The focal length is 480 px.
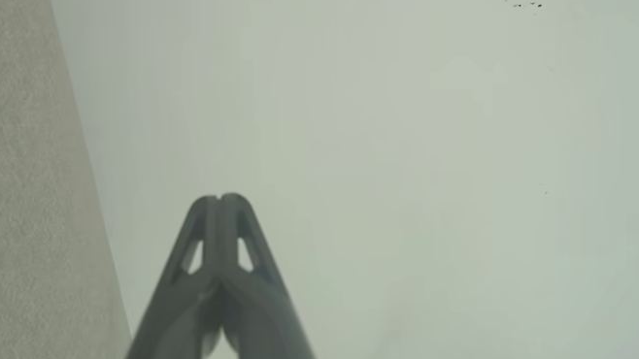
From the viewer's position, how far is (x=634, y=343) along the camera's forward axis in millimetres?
922

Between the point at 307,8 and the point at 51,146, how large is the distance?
1.224 feet

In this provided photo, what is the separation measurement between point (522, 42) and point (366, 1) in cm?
19.8

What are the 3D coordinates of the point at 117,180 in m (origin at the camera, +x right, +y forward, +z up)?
(-0.306, 0.688, -0.002)

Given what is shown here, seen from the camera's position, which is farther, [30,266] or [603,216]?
[603,216]

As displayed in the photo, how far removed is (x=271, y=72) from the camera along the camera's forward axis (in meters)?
0.61

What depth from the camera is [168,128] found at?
645 mm

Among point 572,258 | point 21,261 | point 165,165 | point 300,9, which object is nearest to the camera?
point 21,261

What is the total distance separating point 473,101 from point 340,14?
21.1cm

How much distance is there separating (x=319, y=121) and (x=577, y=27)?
0.33 m

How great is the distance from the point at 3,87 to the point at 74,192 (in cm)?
11.4

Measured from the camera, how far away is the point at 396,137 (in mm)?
670

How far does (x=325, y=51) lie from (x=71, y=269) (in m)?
0.41

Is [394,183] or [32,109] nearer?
[32,109]

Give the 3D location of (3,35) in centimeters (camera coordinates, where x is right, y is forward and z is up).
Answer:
(-16.7, 22.7, 7.7)

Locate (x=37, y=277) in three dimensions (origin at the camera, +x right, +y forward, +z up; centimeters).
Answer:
(-17.0, 26.4, -6.0)

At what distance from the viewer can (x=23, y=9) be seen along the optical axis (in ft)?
0.82

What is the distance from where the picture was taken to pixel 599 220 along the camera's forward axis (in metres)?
0.77

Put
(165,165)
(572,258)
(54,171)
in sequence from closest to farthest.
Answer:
(54,171) → (165,165) → (572,258)

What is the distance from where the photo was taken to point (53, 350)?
11.31 inches

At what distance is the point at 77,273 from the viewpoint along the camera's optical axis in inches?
12.84

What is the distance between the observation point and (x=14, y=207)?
0.782 ft

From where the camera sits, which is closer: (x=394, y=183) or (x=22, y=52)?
(x=22, y=52)
